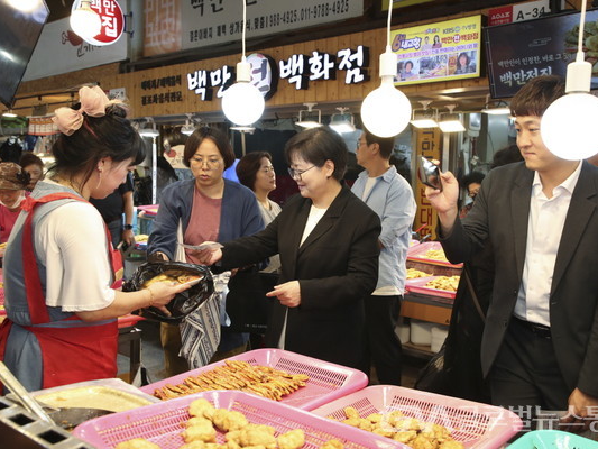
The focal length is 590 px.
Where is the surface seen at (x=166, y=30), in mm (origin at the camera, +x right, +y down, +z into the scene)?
(-2288, -3348, 10196)

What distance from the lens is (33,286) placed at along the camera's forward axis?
2149mm

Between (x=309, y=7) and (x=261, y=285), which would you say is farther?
(x=309, y=7)

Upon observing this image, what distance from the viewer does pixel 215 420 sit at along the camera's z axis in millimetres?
1800

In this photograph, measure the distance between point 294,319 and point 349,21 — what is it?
5.81 m

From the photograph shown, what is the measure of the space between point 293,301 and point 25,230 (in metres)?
1.17

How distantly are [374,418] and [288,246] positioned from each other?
123cm

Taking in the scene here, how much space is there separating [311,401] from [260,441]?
0.48 m

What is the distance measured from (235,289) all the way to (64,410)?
1.72m

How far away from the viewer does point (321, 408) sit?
79.9 inches

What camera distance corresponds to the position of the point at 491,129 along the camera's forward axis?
26.9ft

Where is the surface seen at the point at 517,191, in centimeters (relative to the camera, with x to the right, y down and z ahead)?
(96, -14, 253)

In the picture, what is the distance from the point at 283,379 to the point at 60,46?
11.2m

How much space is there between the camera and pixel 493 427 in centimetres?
187

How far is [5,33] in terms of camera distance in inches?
103

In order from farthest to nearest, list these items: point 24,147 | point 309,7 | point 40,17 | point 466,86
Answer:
point 24,147, point 309,7, point 466,86, point 40,17

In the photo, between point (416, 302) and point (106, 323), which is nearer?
point (106, 323)

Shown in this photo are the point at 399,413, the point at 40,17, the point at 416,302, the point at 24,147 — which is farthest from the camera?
the point at 24,147

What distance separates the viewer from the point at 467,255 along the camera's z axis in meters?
2.52

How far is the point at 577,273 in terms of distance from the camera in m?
2.30

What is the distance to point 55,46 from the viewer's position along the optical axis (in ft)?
38.5

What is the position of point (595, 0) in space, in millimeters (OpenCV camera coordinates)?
(2929, -2213, 5719)

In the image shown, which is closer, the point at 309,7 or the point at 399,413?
the point at 399,413
